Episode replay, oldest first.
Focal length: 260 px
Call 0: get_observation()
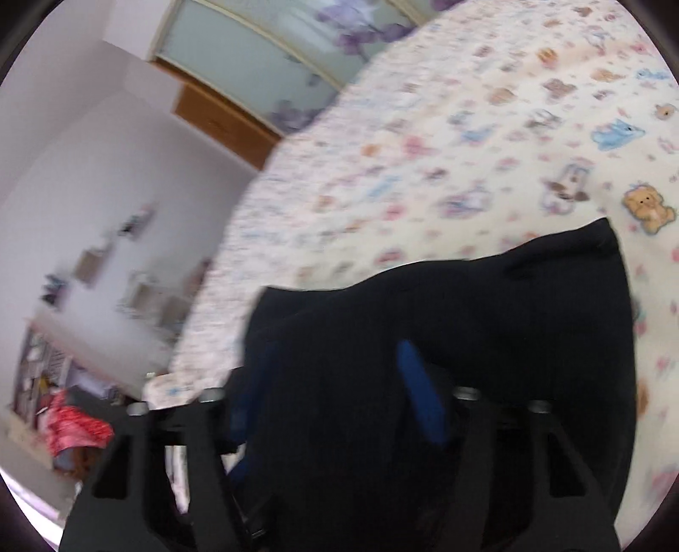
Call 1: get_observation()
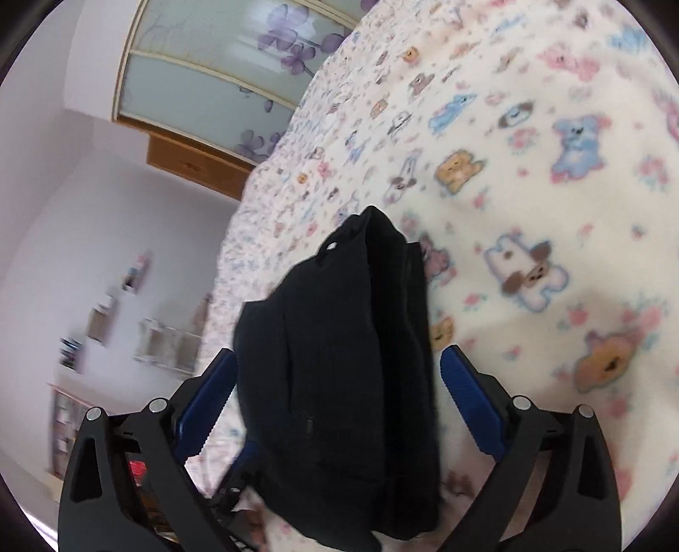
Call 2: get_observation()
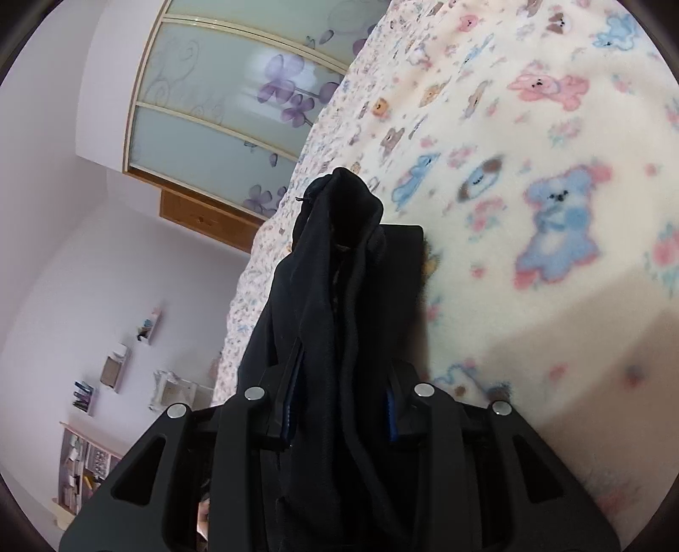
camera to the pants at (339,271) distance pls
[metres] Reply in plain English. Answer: The distance between the lens and the pants at (339,271) is 0.107 m.
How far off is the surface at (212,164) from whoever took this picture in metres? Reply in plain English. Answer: From where the picture was taken, the surface at (212,164) is about 2.007 m away.
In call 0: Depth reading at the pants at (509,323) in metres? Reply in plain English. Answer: The depth at the pants at (509,323) is 0.100 m.
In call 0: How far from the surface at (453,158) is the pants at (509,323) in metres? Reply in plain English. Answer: Measured in 3D, the distance from the pants at (509,323) to the surface at (453,158) is 0.169 m.
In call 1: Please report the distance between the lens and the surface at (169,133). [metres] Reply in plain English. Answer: The range from the camera to the surface at (169,133) is 1.837 m.
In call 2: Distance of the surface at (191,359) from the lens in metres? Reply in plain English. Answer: In camera coordinates, the surface at (191,359) has a depth of 2.299 m.
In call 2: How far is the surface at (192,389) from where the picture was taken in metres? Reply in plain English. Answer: The camera sees the surface at (192,389) at a depth of 1.910 m.
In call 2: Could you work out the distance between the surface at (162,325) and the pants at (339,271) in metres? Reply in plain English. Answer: The surface at (162,325) and the pants at (339,271) are 2.959 m apart.
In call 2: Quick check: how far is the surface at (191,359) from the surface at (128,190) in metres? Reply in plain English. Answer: The distance of the surface at (191,359) from the surface at (128,190) is about 2.478 m.
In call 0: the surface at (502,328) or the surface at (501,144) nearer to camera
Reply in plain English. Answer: Of the surface at (502,328) and the surface at (501,144), the shallower in depth is the surface at (502,328).
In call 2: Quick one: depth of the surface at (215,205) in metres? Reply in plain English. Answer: The surface at (215,205) sits 2.288 m from the camera.
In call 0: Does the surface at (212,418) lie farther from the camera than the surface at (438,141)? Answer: no
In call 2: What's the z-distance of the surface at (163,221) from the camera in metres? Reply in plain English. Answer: The surface at (163,221) lies at roughly 3.073 m from the camera.
